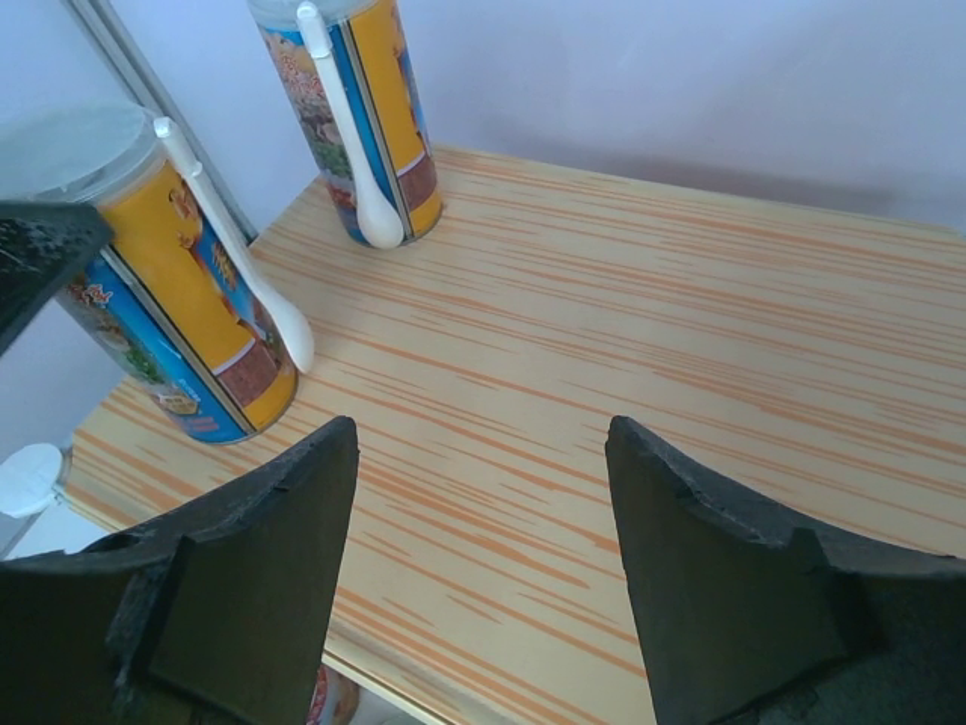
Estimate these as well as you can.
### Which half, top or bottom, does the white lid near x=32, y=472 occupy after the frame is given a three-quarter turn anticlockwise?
top

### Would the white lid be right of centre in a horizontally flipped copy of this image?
yes

